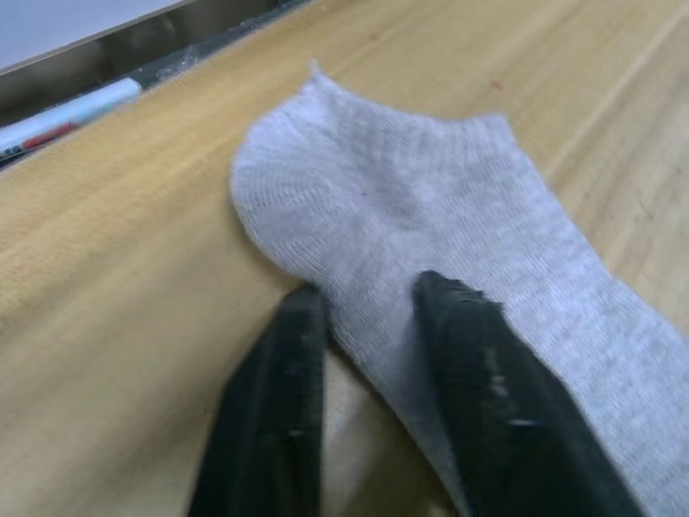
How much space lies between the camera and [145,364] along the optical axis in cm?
9.6

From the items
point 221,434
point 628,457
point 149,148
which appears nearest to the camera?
point 221,434

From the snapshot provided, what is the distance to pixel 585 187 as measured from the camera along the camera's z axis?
0.143m

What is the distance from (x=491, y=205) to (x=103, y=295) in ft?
0.340

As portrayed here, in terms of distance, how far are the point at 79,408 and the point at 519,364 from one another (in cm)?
8.9

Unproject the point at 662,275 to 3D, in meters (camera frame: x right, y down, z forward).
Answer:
(0.100, 0.005, 0.131)

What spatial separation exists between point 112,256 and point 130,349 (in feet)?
0.081

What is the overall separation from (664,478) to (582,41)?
173mm

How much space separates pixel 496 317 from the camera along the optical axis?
0.256ft

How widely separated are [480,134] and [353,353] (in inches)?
3.07

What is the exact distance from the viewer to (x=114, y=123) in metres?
0.123

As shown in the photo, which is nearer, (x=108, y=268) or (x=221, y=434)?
(x=221, y=434)

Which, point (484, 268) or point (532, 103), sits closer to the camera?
point (484, 268)

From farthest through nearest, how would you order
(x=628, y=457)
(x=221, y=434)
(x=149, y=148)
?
1. (x=149, y=148)
2. (x=628, y=457)
3. (x=221, y=434)

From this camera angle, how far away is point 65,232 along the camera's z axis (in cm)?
10.6

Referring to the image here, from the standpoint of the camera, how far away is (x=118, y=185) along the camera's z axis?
0.114m

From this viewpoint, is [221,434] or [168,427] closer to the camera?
[221,434]

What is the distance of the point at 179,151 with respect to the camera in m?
0.123

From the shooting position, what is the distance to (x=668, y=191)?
148 millimetres

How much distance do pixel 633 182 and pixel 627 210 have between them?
14 millimetres

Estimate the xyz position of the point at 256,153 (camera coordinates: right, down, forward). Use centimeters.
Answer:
(-2.4, -2.9, 11.7)

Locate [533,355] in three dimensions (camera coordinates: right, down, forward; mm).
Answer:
(31, 16, 69)

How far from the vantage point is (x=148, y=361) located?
96mm
